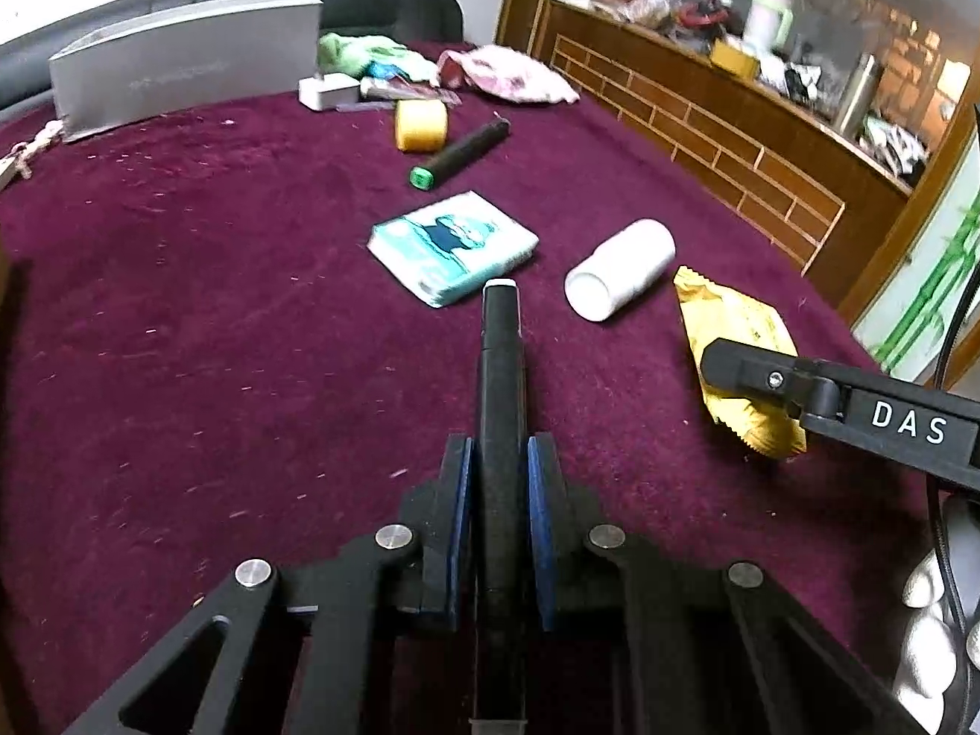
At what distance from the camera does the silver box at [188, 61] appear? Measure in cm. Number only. 29.4
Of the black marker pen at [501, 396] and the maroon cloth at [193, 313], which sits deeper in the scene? maroon cloth
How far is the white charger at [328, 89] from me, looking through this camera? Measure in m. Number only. 0.346
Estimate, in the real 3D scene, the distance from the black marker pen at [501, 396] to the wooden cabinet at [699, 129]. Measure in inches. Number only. 37.3
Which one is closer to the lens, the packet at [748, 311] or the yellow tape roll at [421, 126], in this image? packet
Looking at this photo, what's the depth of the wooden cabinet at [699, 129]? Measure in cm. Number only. 83.6
